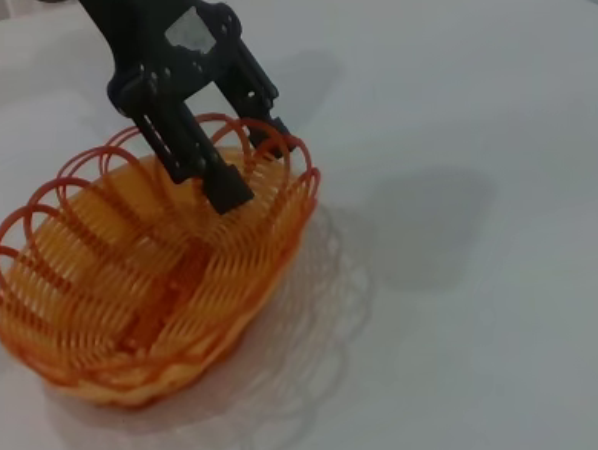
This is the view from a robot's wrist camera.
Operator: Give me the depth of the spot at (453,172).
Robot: 47.6 cm
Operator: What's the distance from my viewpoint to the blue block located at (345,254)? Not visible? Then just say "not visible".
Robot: not visible
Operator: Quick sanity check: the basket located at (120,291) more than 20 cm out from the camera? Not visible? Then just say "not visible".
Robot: yes
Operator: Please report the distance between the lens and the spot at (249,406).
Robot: 34.8 cm
